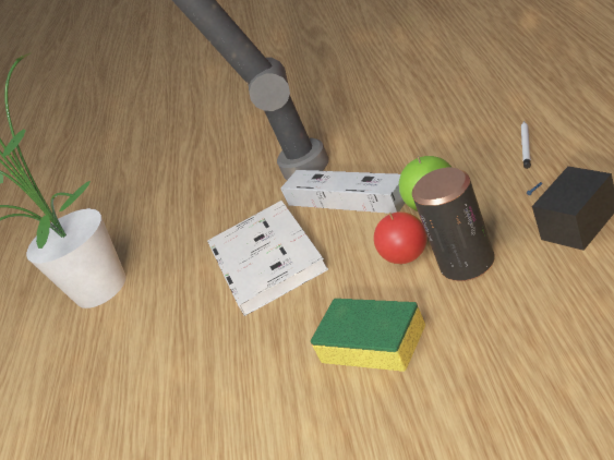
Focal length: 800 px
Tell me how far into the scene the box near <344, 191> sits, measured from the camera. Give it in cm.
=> 111.3 centimeters.
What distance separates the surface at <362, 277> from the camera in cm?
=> 100.5 centimeters.
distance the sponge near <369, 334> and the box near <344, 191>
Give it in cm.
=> 29.8 centimeters.
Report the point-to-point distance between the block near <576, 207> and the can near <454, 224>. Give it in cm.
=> 13.5 centimeters.
